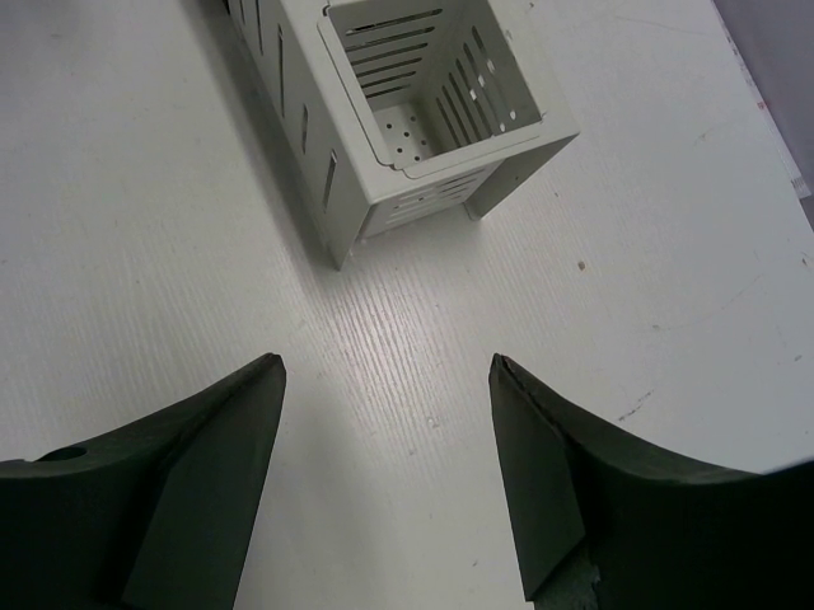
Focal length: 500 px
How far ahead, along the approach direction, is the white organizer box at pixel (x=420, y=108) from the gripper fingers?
8.8 inches.
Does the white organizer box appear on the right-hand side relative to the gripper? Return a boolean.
True
